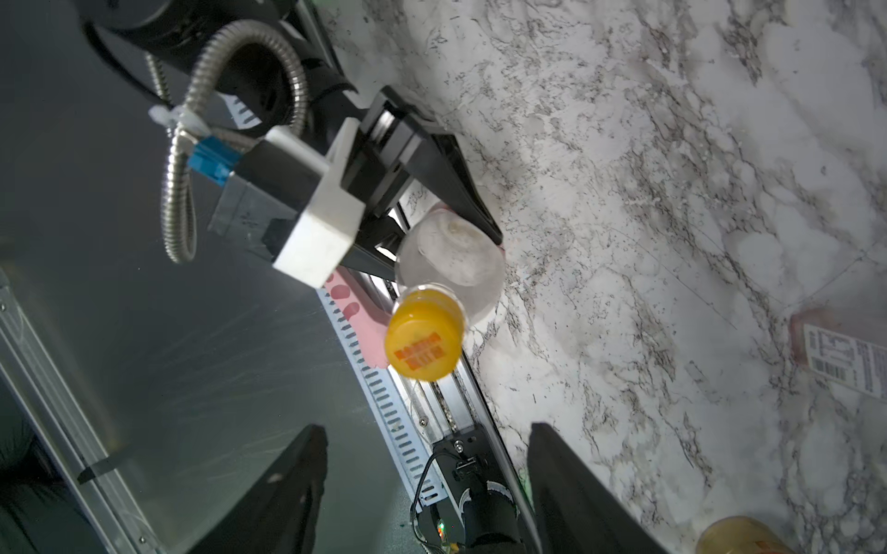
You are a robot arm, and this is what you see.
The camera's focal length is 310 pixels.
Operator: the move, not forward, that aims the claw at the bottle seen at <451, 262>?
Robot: 0.3 inches right, 0.7 inches up.
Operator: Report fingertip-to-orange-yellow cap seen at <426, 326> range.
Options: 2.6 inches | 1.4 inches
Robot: 1.4 inches
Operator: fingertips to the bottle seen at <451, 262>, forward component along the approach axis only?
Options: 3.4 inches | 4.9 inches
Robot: 3.4 inches
